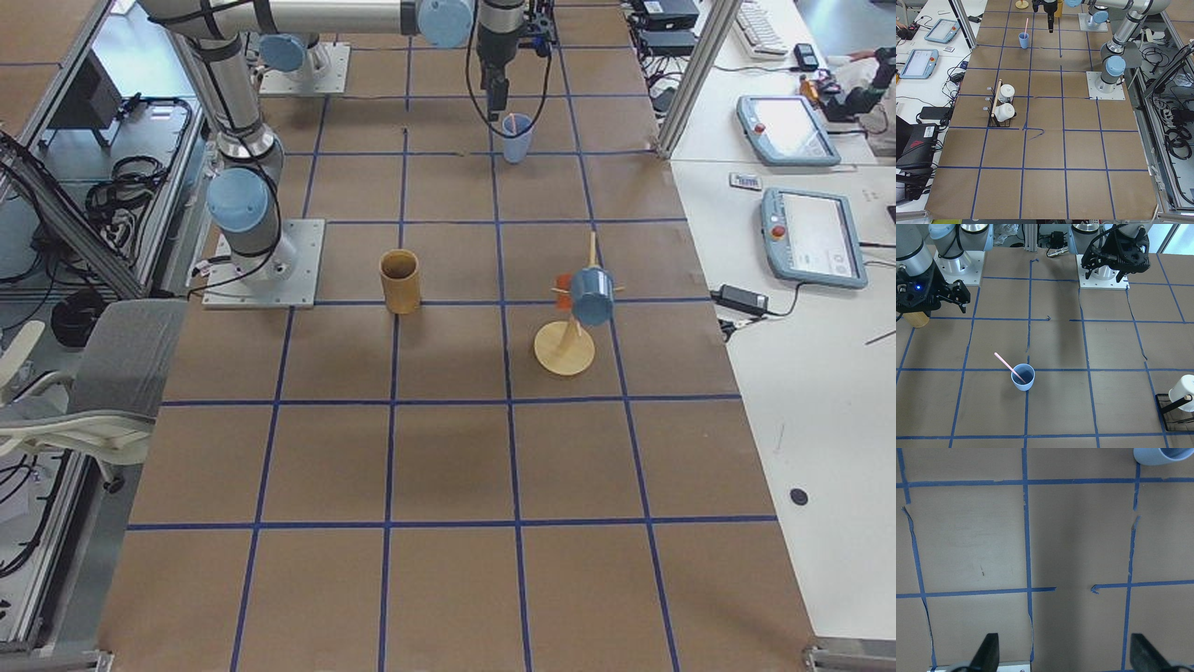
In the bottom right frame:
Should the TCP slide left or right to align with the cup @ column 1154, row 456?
Looks like right.
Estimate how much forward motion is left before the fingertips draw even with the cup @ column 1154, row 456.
About 24.4 cm, forward only.
